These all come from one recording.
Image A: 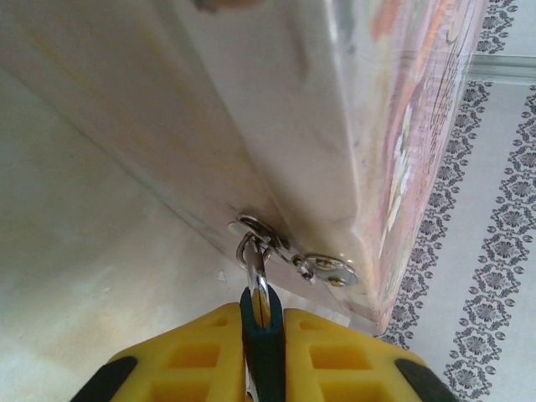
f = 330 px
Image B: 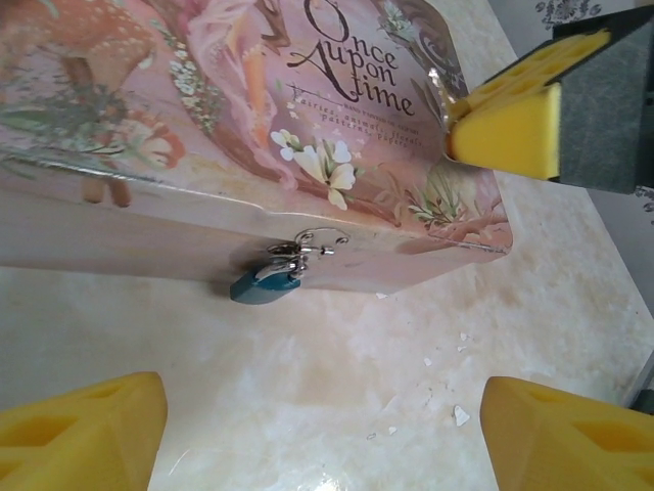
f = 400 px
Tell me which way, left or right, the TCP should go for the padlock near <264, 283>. left
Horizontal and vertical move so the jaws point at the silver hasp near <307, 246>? left by 0.6cm, up by 0.6cm
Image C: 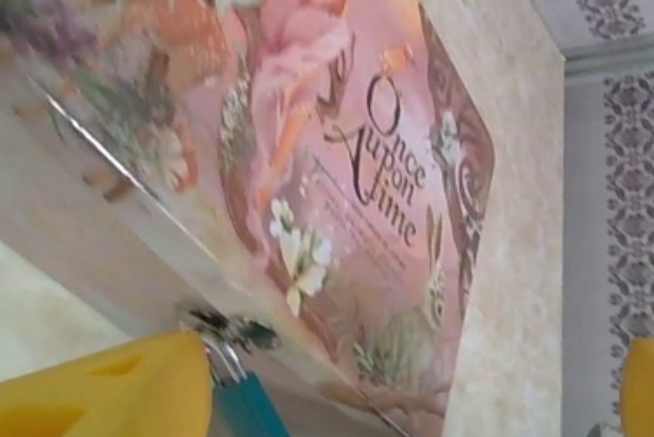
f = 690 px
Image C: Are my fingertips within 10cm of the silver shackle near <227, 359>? nope
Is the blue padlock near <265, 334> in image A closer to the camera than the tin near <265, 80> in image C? yep
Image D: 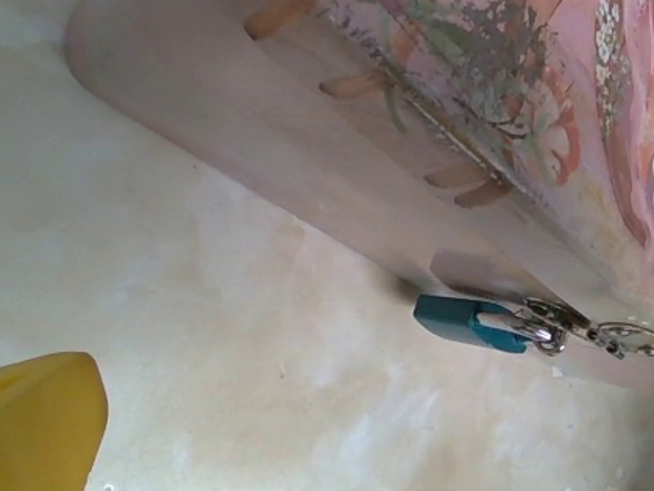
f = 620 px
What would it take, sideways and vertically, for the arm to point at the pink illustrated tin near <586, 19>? right by 3.2cm, up by 4.7cm
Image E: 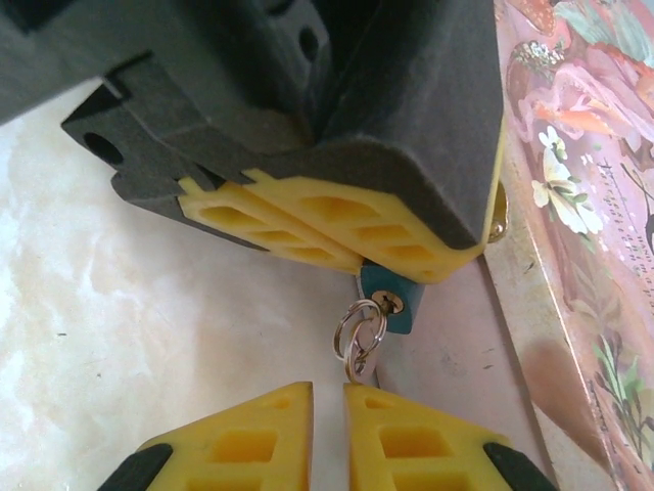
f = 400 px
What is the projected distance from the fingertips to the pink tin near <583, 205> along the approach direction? 4.5cm
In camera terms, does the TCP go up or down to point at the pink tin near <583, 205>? up
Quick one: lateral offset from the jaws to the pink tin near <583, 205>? right by 7.6cm
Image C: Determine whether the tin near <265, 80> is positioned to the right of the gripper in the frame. nope
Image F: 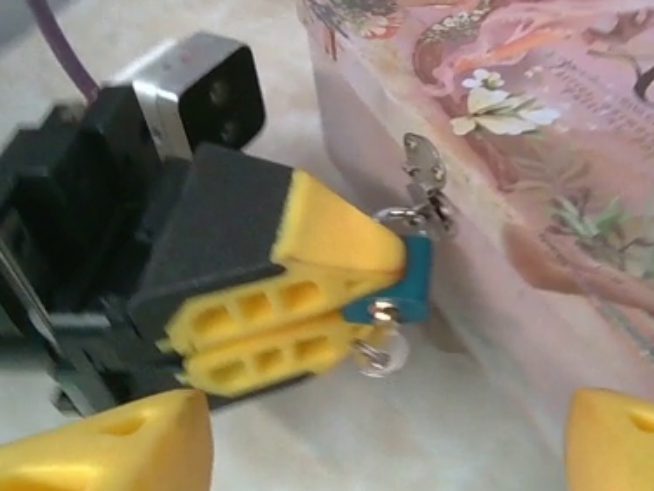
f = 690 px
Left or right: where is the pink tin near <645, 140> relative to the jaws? right
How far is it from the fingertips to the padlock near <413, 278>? 10.0cm
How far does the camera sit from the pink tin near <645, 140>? 19.5cm
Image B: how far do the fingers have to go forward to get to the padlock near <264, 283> 7.7cm
